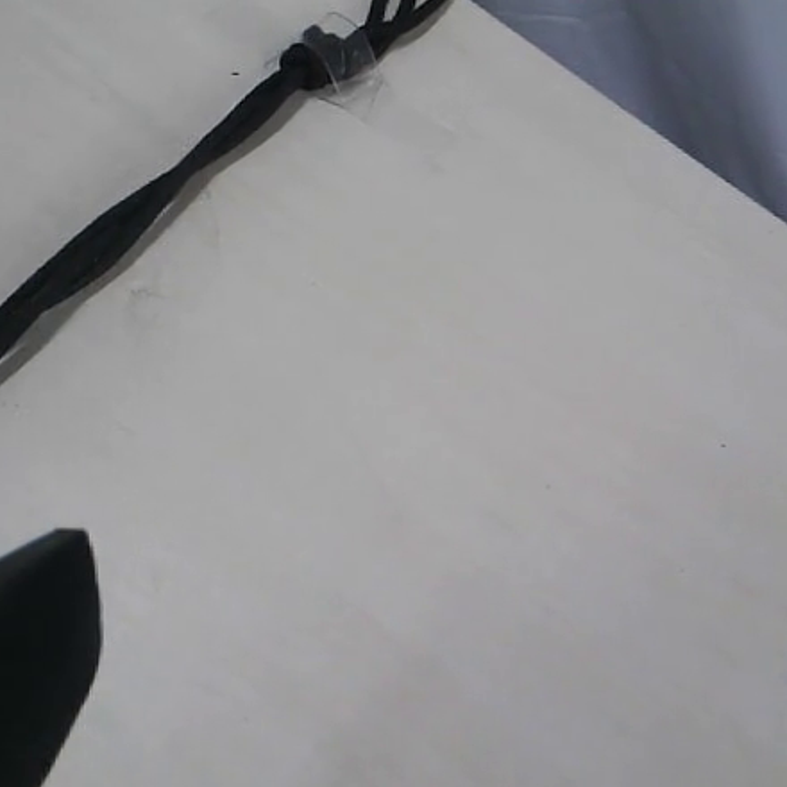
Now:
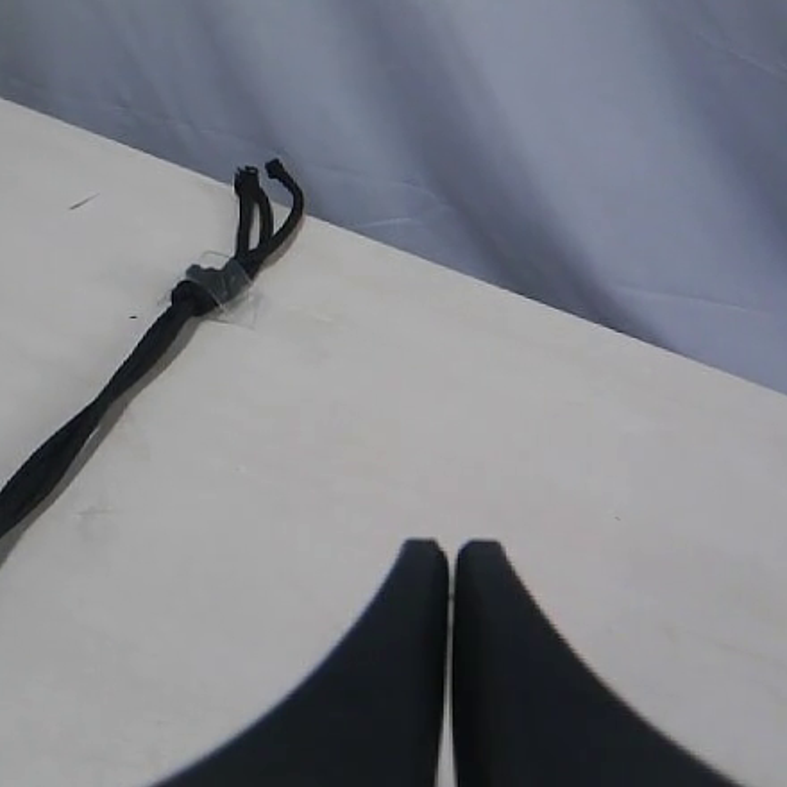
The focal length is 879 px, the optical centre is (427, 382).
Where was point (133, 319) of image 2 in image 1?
[234, 76]
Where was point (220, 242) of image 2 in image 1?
[350, 4]
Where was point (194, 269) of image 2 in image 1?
[313, 31]
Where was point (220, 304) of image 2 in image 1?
[334, 82]
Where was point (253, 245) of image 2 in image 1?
[388, 17]
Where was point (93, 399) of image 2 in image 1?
[172, 167]
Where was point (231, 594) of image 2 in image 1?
[277, 425]
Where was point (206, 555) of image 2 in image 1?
[259, 374]
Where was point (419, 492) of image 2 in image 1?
[507, 360]
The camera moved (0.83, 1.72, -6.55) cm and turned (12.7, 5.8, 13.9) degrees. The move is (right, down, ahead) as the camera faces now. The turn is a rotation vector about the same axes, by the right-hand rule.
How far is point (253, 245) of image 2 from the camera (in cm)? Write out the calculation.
Match in image 1: (388, 17)
Lens distortion: small
Without the rotation = (388, 17) rotated by (-12.7, -5.8, -13.9) degrees = (244, 254)
Parallax in x = 244 − 253 = -9 px, too small to triangulate
Estimated depth ≈ 58.7 cm
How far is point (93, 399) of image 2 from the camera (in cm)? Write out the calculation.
Match in image 1: (172, 167)
Lens distortion: small
Without the rotation = (172, 167) rotated by (-12.7, -5.8, -13.9) degrees = (58, 439)
Parallax in y = 439 − 399 = 40 px
Pixels from centre = 439 − 382 = 57 px
Depth = (focal length × move down − pixels from centre × move ahead) ÷ parallax = (879 × 1.72 − 57 × (-6.55)) ÷ 40 = (1511.88 − (-373.35)) ÷ 40 = 1885.23 ÷ 40 = 47.1 cm
